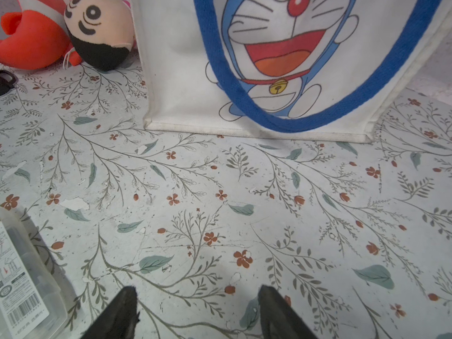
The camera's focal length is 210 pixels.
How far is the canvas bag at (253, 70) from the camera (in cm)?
24.1
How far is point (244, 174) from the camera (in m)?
0.26
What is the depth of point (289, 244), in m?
0.21
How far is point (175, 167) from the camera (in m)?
0.26
